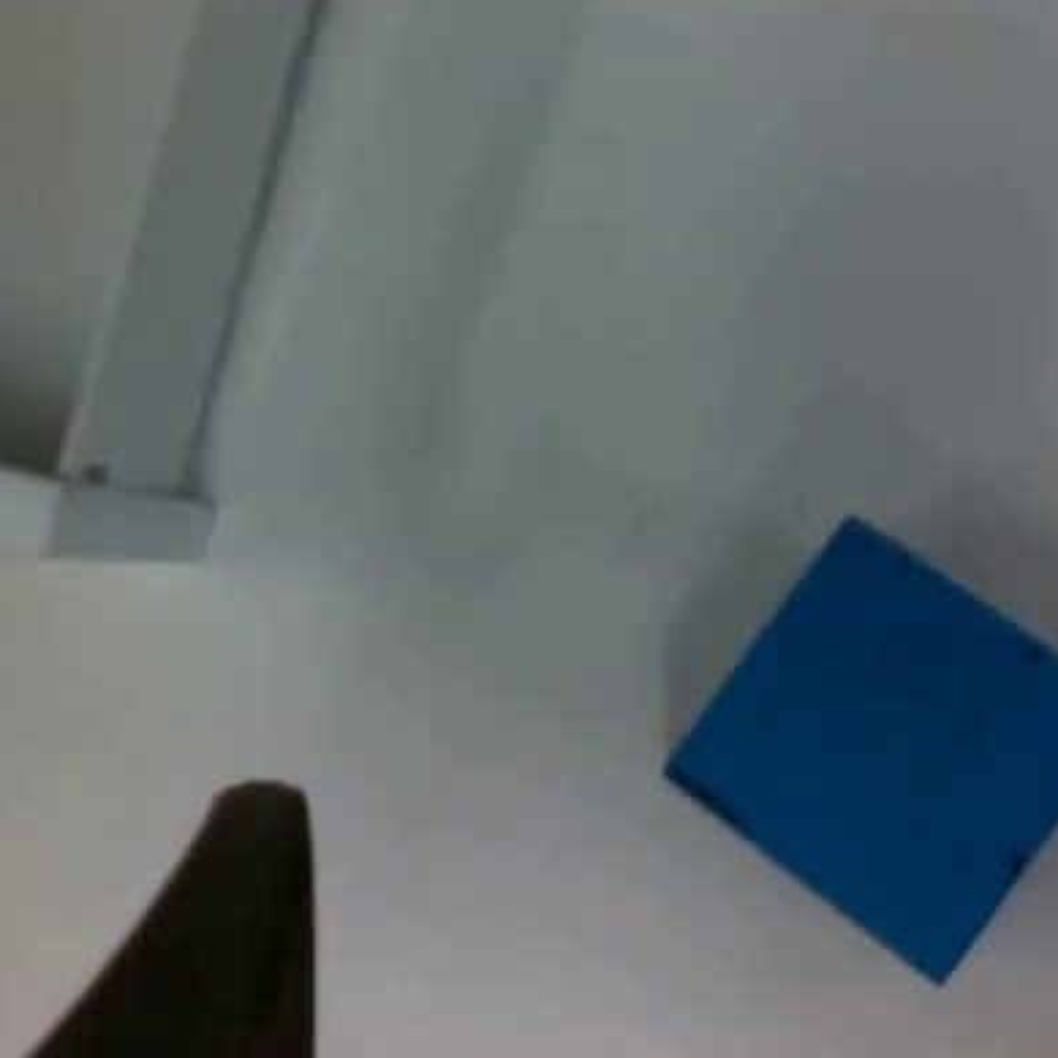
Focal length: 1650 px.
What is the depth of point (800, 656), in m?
0.254
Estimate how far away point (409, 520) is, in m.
0.314
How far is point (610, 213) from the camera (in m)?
0.321
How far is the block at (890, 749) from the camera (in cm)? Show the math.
Real span ≈ 5.0 cm
Endpoints: (798, 877), (993, 609)
Span in the image = √((993 - 798)² + (877 - 609)²) = 331 px
Depth = focal length · real span / span in the image = 1650 · 5.0 / 331 = 24.9 cm
